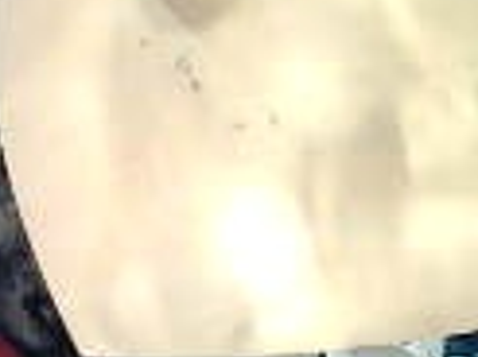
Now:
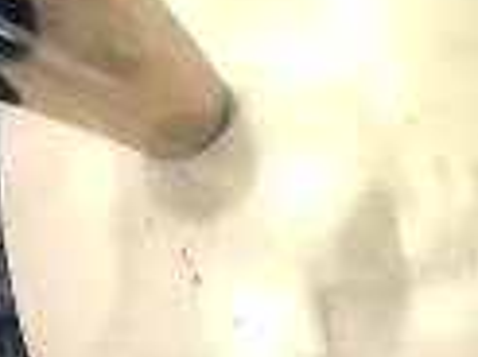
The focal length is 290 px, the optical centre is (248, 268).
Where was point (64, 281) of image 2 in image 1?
[59, 132]
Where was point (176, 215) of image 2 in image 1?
[172, 30]
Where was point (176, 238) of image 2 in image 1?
[173, 51]
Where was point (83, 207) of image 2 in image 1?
[77, 52]
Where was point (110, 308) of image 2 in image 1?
[108, 144]
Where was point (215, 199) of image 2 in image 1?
[212, 8]
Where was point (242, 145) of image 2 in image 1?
out of view
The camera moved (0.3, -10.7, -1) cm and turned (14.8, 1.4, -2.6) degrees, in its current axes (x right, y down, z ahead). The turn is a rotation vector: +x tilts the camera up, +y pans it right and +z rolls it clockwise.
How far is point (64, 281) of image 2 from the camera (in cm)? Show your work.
Same point in image 1: (59, 132)
Lens distortion: too large to triangulate
Depth by eye ≈ 31.7 cm
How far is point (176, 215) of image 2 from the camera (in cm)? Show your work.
Same point in image 1: (172, 30)
Lens distortion: too large to triangulate
Depth by eye ≈ 26.8 cm
